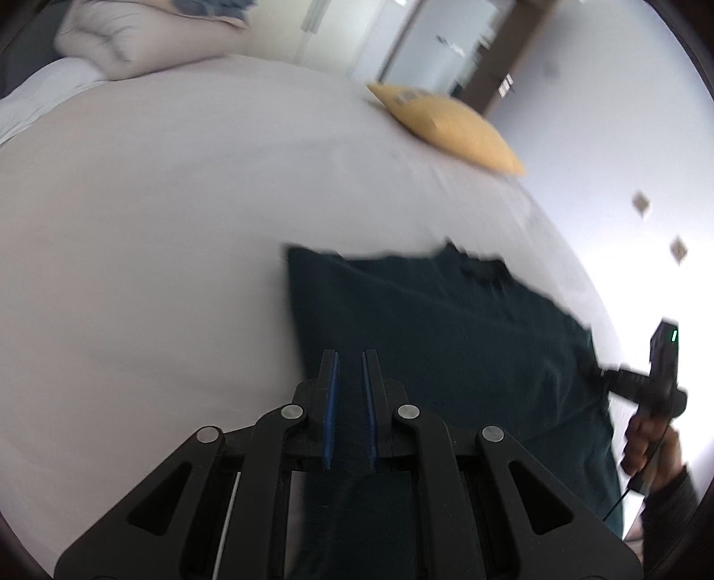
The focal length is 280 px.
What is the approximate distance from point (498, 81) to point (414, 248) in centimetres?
229.7

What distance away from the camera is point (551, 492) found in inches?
1.70

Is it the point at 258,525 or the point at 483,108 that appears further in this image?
the point at 483,108

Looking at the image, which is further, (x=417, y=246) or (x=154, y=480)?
(x=417, y=246)

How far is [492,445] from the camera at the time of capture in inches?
2.52

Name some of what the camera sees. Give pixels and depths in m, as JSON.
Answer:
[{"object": "sweater", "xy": [446, 339], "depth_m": 0.250}]

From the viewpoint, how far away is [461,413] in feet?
0.699

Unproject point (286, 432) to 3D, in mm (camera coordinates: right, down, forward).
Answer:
(-19, 39, 71)

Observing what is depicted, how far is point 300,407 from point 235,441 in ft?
0.078

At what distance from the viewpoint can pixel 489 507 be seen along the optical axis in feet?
0.165

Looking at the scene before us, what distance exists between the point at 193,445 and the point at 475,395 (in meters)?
0.239

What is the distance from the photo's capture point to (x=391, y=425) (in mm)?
78

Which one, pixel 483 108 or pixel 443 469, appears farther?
pixel 483 108

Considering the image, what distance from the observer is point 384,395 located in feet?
0.301

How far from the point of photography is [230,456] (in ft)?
0.213

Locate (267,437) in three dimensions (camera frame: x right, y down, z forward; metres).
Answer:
(-0.024, 0.040, 0.067)

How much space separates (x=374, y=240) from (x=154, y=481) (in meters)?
0.301

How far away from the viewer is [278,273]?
238 mm
